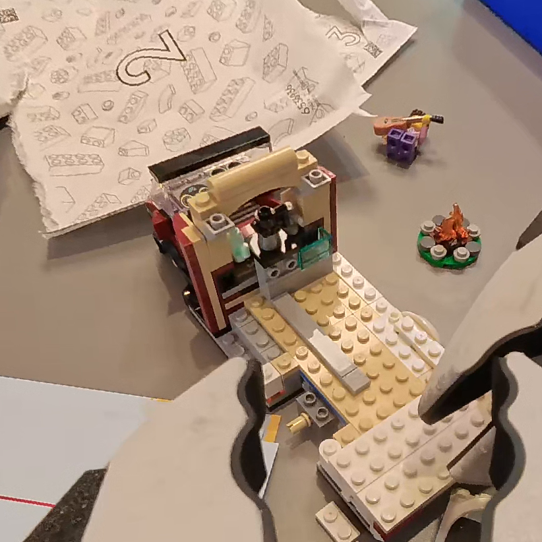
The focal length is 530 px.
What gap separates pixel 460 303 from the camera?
24.1 cm

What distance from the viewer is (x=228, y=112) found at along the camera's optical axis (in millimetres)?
324

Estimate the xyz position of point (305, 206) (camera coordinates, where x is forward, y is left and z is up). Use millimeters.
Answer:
(219, -17, 23)

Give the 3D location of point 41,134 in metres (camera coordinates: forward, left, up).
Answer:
(0.346, 0.115, 0.066)

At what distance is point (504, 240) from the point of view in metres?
0.268

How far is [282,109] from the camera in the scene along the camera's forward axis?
0.305m

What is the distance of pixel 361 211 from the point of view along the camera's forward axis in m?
0.293

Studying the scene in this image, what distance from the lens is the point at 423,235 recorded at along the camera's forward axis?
0.890 ft

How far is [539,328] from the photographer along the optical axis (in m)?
0.131

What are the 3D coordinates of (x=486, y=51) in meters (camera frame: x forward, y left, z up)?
(0.402, -0.160, 0.152)

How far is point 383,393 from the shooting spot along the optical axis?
19.0 cm

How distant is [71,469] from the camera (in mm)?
202
